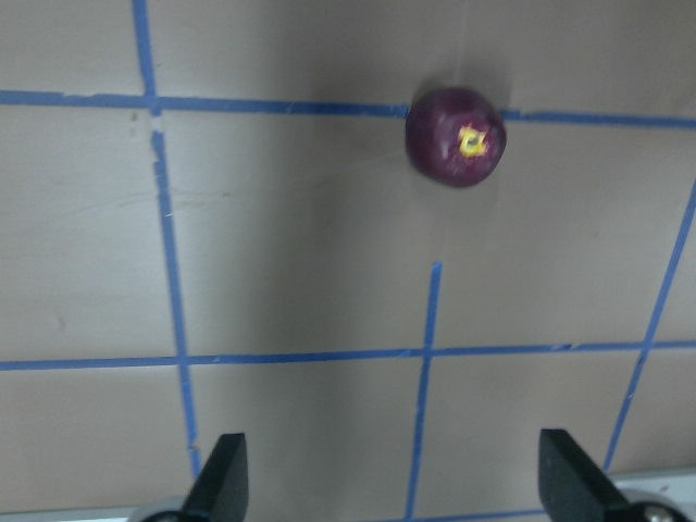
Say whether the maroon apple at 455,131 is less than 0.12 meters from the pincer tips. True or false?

False.

